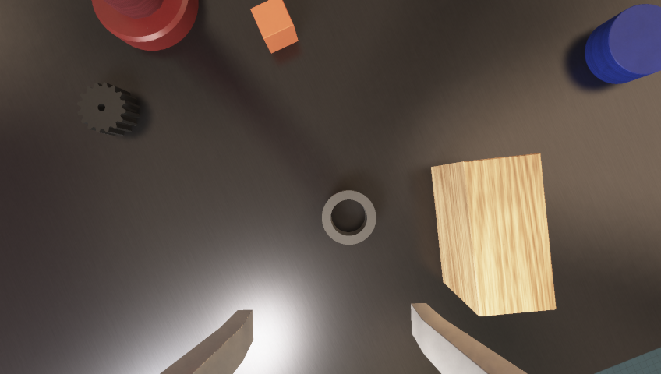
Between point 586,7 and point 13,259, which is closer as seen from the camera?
point 586,7

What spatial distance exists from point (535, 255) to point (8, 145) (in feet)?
1.547

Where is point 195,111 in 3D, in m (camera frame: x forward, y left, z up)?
(0.272, 0.129, 0.073)

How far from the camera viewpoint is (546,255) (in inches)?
7.67

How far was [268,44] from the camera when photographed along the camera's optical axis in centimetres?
25.2

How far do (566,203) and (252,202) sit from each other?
0.292 m

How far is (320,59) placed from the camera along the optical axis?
26.8 cm

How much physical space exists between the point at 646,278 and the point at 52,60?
59.7cm

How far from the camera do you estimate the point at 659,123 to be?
259 mm

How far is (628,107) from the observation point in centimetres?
26.0

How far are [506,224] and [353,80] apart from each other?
0.575ft

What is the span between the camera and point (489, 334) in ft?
0.874

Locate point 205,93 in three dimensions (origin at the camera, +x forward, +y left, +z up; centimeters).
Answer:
(27.1, 11.9, 9.0)

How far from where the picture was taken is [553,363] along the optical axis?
0.265 metres

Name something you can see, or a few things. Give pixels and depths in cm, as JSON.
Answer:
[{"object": "cylinder", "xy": [626, 45], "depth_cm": 23.6}, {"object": "cube", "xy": [274, 24], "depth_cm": 24.0}, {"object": "block", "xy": [495, 234], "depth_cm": 19.6}]

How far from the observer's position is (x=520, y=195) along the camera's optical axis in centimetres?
19.5
